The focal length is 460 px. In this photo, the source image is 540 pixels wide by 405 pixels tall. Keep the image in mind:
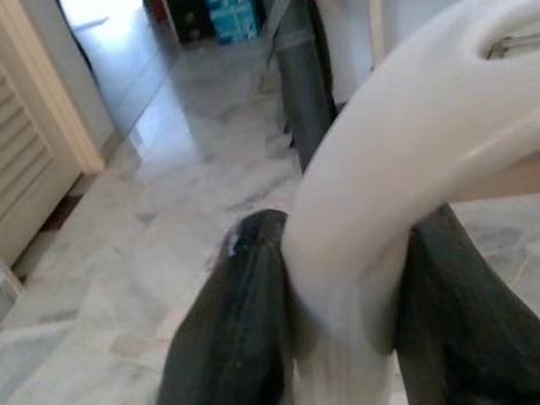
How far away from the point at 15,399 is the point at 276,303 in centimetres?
122.7

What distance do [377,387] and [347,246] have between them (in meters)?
0.042

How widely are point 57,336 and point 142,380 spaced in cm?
31.7

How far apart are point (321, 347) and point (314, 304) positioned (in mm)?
12

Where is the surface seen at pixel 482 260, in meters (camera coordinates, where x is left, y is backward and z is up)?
(-0.032, -0.070, -0.009)

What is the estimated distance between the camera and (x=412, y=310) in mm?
68

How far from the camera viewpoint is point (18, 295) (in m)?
1.335

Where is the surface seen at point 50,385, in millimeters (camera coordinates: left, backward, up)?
(513, -1059, -426)

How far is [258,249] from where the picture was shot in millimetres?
71

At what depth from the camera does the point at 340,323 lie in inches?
2.87

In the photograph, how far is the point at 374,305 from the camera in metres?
0.071

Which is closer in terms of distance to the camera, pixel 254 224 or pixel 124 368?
pixel 254 224

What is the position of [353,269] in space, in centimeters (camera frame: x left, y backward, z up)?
(-1.2, -6.5, -0.9)

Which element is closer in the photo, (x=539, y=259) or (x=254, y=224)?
(x=254, y=224)

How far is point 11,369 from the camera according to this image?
44.19 inches

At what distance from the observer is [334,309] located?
7.1 centimetres

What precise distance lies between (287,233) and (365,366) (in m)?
0.031

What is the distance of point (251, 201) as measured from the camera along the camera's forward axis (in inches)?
57.47

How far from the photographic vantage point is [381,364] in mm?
85
